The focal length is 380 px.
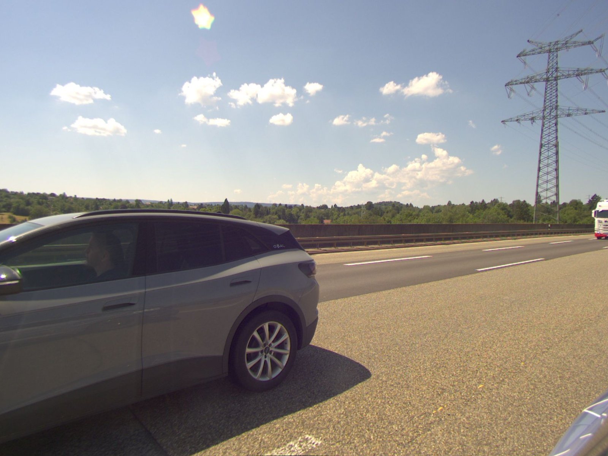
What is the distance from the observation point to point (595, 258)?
52.6 ft

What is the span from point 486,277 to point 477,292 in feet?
8.55

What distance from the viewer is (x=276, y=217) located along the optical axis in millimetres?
3969

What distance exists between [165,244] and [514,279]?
997 cm

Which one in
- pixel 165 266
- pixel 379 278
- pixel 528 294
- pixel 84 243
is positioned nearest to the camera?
pixel 84 243

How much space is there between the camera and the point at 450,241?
28835 millimetres

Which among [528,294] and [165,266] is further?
[528,294]

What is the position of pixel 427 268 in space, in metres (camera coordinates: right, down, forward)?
(4.12, 1.29, 12.75)

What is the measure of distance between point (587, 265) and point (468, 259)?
153 inches

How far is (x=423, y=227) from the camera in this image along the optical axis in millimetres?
28422

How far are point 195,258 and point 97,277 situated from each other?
5.21 ft

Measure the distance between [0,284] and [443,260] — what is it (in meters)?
15.3

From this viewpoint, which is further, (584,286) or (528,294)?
(584,286)

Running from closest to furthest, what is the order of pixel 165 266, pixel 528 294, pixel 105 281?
pixel 165 266, pixel 105 281, pixel 528 294

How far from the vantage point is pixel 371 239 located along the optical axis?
22443mm

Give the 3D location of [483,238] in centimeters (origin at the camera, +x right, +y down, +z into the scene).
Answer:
(1522, 84, 3245)

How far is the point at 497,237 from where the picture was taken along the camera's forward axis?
34146 mm

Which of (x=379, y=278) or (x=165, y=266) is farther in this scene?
(x=379, y=278)

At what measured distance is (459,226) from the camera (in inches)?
1262

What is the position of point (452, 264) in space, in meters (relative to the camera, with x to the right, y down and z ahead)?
(5.41, 1.27, 13.91)

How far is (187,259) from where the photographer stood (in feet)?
10.1

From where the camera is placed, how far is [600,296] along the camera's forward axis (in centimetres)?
798

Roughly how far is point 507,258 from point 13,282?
1694 centimetres
